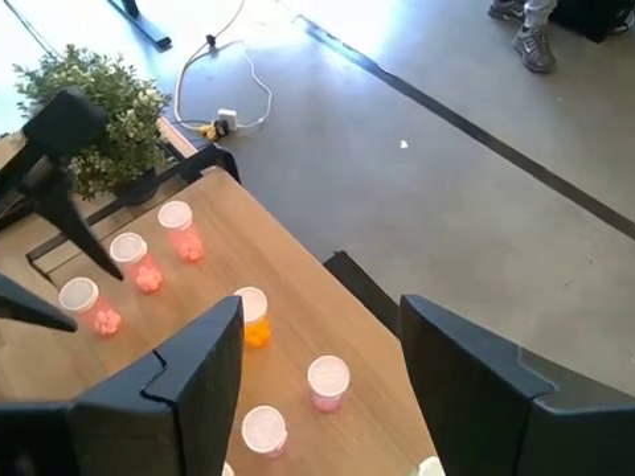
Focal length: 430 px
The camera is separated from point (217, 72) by 212 cm.
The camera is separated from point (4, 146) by 66 cm.
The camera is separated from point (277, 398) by 33 cm.
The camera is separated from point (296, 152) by 182 cm.
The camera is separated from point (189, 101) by 201 cm.
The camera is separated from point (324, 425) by 32 cm.
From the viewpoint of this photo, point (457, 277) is 150 cm away.
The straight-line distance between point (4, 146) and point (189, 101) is 144 cm.
